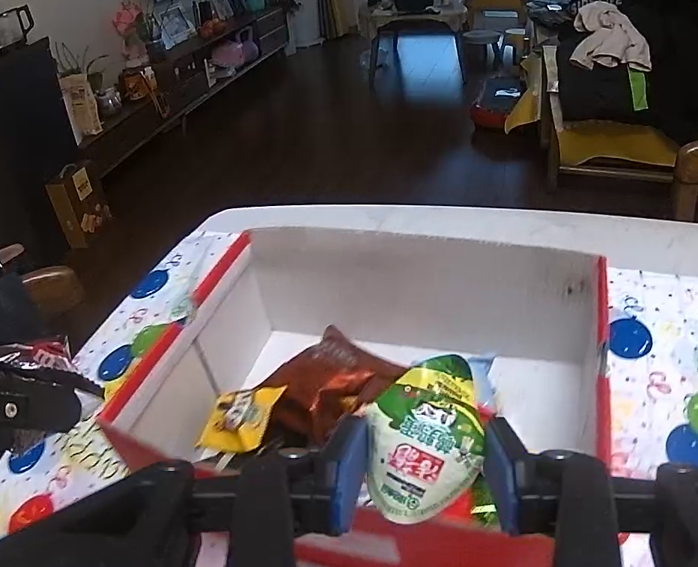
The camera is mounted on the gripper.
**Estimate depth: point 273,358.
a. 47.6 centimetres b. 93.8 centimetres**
a

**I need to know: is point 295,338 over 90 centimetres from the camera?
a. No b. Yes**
a

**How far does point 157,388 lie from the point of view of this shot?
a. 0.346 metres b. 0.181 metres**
a

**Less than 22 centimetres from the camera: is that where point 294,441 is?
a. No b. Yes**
a

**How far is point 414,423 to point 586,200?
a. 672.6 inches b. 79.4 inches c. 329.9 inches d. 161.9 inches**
b

